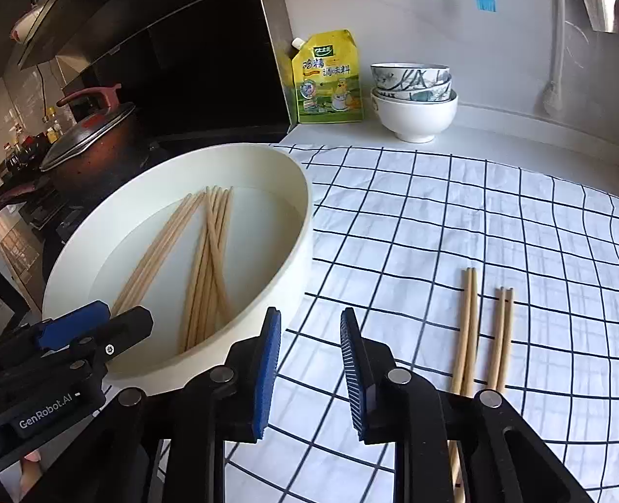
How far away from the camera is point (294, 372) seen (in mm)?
215

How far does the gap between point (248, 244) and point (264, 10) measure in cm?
39.6

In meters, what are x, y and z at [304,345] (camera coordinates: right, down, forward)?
(-0.004, 0.075, 0.231)

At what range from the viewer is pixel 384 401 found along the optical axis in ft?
0.238

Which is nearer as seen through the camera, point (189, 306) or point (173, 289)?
point (189, 306)

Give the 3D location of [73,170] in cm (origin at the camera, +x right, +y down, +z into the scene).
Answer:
(-33.8, -11.6, 32.0)

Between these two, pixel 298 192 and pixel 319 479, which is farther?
pixel 298 192

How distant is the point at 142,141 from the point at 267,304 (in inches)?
15.69

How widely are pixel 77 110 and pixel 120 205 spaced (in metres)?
0.918

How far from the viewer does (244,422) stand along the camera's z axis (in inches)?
2.56

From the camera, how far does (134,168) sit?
397 mm

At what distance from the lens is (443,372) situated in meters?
0.191

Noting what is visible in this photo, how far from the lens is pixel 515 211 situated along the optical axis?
0.287 metres

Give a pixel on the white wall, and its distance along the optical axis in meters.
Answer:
(405, 14), 0.359 meters

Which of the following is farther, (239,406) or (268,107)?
(268,107)

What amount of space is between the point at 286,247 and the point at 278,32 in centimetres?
40.8

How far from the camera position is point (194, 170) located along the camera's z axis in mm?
355

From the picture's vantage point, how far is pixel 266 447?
0.175 m
